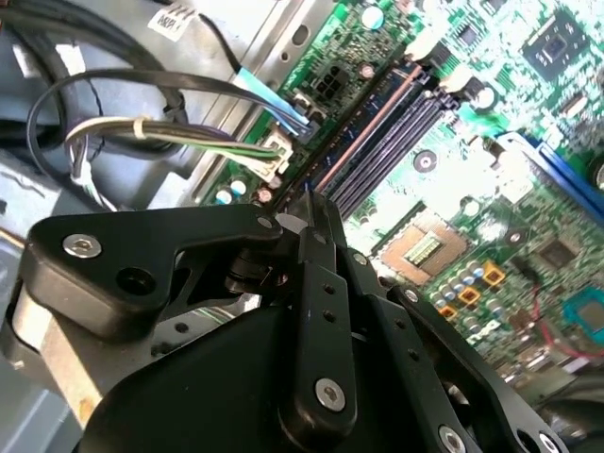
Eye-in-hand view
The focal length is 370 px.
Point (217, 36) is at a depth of 6.4 inches.
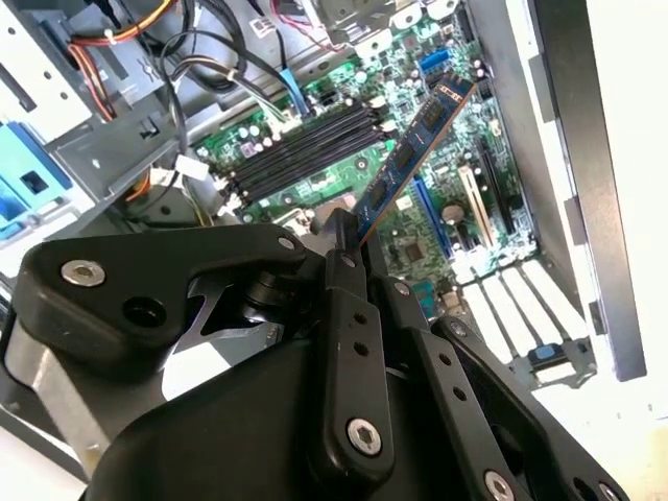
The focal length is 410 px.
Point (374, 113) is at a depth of 13.1 inches.
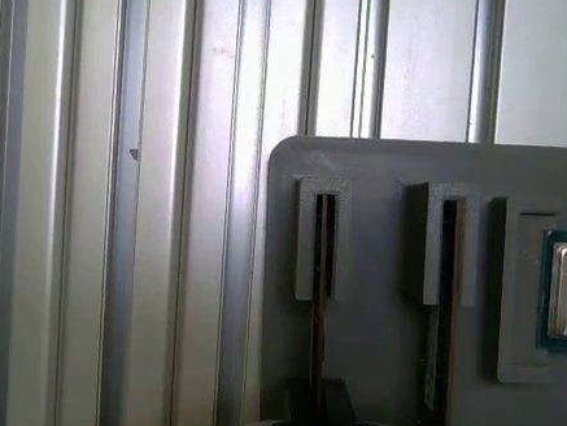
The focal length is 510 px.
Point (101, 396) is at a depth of 6.7 inches.
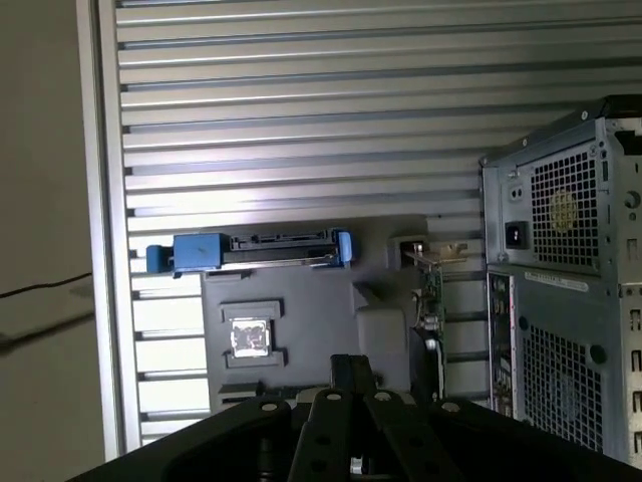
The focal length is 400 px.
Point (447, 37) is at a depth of 14.8 inches.
